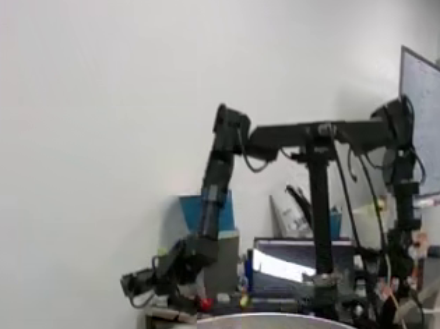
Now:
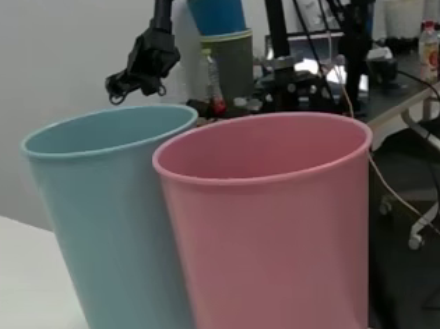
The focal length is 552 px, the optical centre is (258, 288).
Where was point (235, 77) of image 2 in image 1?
[219, 273]
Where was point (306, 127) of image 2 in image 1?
out of view
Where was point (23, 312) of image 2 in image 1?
out of view
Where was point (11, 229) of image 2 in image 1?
out of view
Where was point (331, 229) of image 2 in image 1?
out of view
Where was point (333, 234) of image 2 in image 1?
out of view
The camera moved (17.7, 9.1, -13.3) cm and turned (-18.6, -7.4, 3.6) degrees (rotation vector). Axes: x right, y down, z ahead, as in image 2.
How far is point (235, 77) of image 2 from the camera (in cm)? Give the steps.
Same point in image 1: (219, 273)
Lens distortion: small
Corrected for the turn = (219, 273) rotated by (18.6, 7.4, -3.6) degrees = (284, 86)
Disparity in x = 284 - 235 = 49 px
Pixels from centre = 284 - 258 = 26 px
Depth = (focal length × move right - pixels from centre × move ahead) / disparity = (552 × 17.7 - 26 × (-13.3)) / 49 = (9770.4 - (-345.8)) / 49 = 10116.2 / 49 = 206.5 cm
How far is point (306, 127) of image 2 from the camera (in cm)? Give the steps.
Same point in image 1: out of view, so can't triangulate
Depth by eye ≈ 46.9 cm
